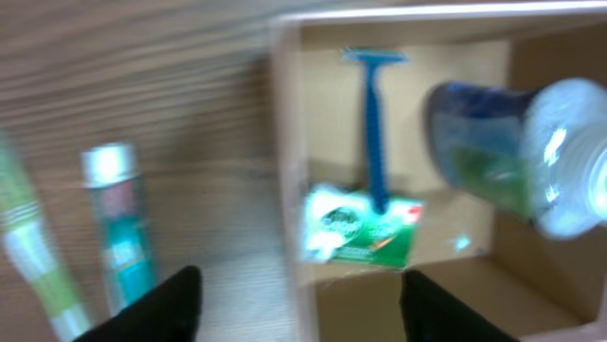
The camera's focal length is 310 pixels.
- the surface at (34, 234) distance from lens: 21.9 cm
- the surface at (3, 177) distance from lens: 20.8 cm
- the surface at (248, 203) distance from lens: 23.6 cm
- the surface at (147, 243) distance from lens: 22.9 cm
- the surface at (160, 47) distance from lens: 20.3 cm
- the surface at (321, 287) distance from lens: 26.3 cm
